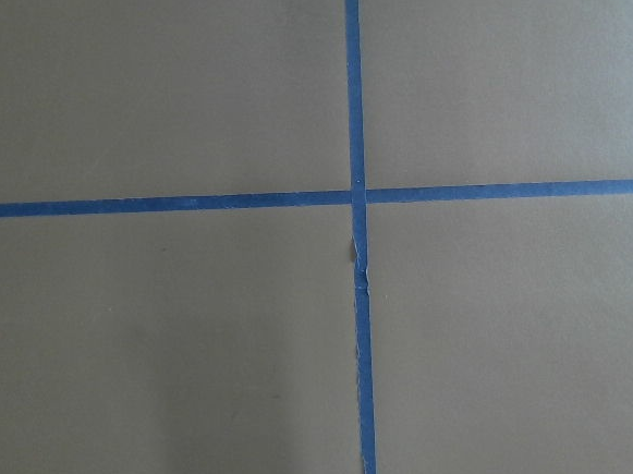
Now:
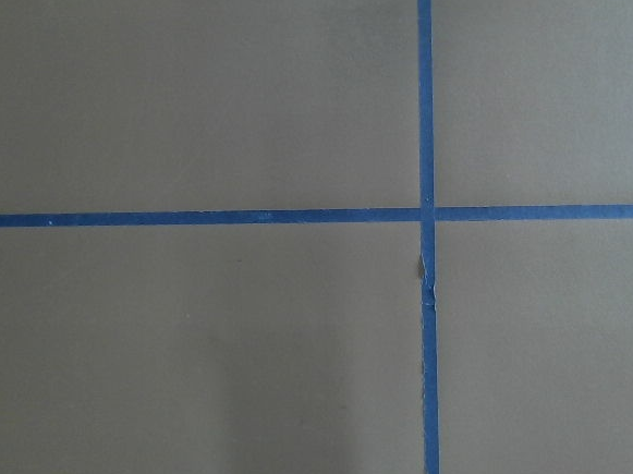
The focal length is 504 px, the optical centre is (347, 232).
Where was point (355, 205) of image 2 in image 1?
[284, 189]
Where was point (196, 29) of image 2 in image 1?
[112, 7]
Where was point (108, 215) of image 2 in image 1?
[20, 205]
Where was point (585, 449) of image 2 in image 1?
[519, 426]
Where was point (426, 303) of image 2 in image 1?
[359, 287]
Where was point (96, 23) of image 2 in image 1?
[2, 1]
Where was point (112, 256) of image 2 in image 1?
[26, 249]
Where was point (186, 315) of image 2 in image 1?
[109, 308]
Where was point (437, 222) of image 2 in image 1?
[368, 204]
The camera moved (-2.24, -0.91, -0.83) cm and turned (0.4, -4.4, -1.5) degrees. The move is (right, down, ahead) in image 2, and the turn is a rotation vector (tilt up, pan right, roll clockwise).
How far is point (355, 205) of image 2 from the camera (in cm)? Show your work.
Same point in image 1: (284, 189)
Lens distortion: small
With the camera's turn undone = (284, 189) rotated by (-0.4, 4.4, 1.5) degrees = (324, 192)
Disparity in x = 324 - 355 = -31 px
Pixels from centre = 324 - 347 = -23 px
Depth = (focal length × move right - pixels from centre × move ahead) / disparity = (504 × (-2.24) - (-23) × (-0.83)) / (-31) = (-1128.96 - 19.09) / (-31) = -1148.05 / (-31) = 37.0 cm
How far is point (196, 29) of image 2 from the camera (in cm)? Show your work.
Same point in image 1: (112, 7)
Lens distortion: small
With the camera's turn undone = (112, 7) rotated by (-0.4, 4.4, 1.5) degrees = (164, 13)
Disparity in x = 164 - 196 = -32 px
Pixels from centre = 164 - 347 = -183 px
Depth = (focal length × move right - pixels from centre × move ahead) / disparity = (504 × (-2.24) - (-183) × (-0.83)) / (-32) = (-1128.96 - 151.89) / (-32) = -1280.85 / (-32) = 40.0 cm
